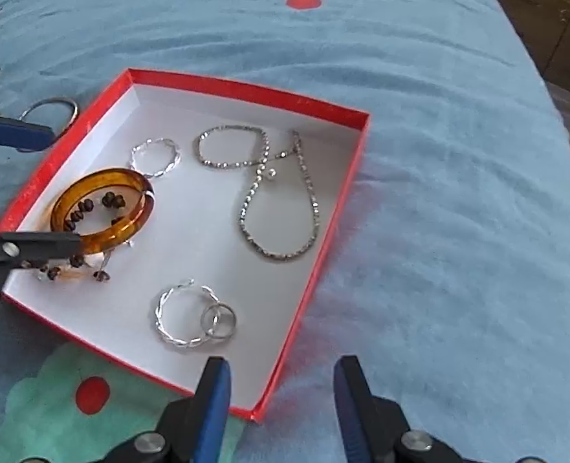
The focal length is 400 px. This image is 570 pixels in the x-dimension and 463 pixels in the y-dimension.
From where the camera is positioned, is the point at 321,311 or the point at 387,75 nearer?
the point at 321,311

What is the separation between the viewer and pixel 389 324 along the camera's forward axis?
214 mm

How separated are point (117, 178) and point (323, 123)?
0.153 m

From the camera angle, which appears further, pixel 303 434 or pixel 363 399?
pixel 303 434

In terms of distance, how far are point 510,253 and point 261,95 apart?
0.210 meters

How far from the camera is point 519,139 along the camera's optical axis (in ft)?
1.057

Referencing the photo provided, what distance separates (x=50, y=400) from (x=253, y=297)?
0.453ft

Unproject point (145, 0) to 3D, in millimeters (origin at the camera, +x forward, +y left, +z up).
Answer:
(447, 184, 315)

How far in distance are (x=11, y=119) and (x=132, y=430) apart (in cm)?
19.9

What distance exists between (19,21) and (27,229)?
44.5cm

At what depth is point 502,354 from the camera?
20.4cm

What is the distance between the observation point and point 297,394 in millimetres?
192

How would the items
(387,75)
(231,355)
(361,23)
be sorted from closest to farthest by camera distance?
(231,355) < (387,75) < (361,23)

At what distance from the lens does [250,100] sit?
0.936 feet

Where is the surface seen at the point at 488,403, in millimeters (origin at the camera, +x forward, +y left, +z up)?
(188, -116, -95)

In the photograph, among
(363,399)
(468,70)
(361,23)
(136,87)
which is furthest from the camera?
(361,23)

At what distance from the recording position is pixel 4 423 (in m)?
0.176

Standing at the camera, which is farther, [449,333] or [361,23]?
[361,23]

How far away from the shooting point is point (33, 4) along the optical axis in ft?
1.565

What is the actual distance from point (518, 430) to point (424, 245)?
131 millimetres

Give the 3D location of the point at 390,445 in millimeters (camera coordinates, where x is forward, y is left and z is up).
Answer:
(73, -23, -45)

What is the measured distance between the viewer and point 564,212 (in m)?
0.279

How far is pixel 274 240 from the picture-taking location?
0.814ft
